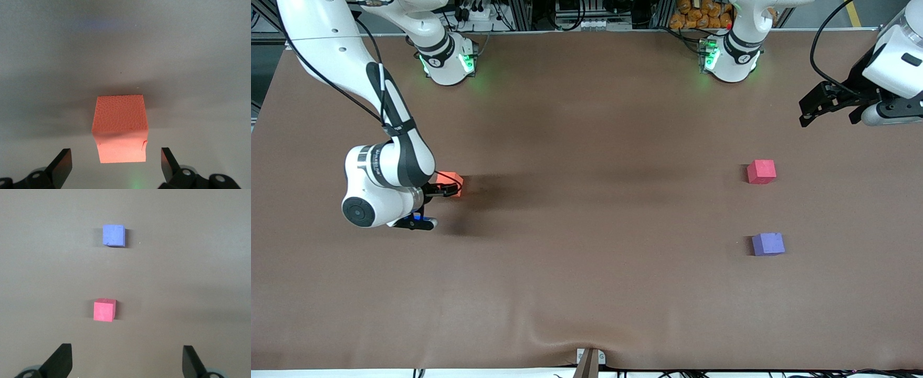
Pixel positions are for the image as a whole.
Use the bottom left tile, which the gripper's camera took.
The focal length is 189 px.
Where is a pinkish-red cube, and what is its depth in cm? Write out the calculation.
Pixel: (104, 309)
Edges: (103, 320), (105, 298)
Size in the image = √((105 - 103)² + (320 - 298)²) = 22 px
True size ≈ 7.3 cm
Distance from the camera = focal length · true size / size in the image = 189 · 7.3 / 22 = 62.7 cm
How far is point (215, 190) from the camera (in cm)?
58.9
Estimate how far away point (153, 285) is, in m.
0.634
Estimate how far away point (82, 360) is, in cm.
67.6
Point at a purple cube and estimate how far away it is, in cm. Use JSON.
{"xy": [114, 236], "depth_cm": 56.0}
